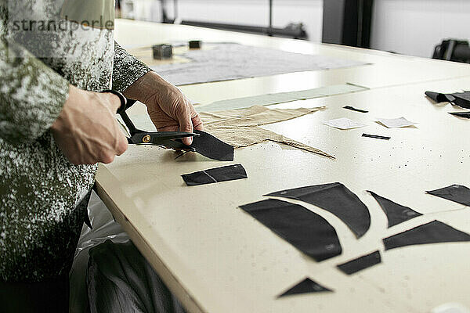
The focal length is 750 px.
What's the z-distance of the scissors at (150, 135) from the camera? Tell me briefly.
Close to 1.22 m.
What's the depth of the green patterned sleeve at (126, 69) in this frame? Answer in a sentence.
Its depth is about 1.32 m.
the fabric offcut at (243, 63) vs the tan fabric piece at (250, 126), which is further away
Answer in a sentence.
The fabric offcut, it's more distant.
